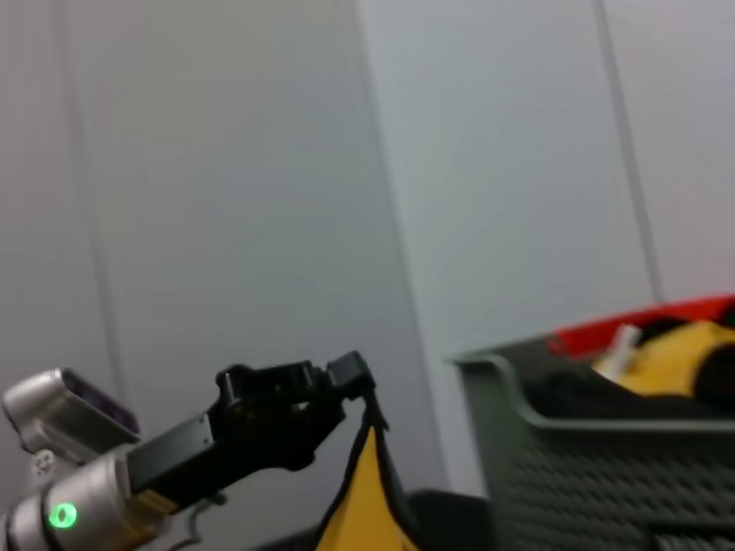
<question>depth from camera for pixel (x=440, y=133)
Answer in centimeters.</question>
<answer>Pixel (x=440, y=133) sits about 90.7 cm away.</answer>
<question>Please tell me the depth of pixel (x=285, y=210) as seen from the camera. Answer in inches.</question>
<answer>It's 35.5 in away.</answer>
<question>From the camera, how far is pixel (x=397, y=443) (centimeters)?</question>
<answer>The camera is 91.4 cm from pixel (x=397, y=443).</answer>
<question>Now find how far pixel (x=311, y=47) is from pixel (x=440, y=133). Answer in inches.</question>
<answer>About 8.8 in, straight-line.</answer>
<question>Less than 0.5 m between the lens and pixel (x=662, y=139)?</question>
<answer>no</answer>
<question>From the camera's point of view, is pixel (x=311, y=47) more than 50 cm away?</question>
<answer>yes</answer>
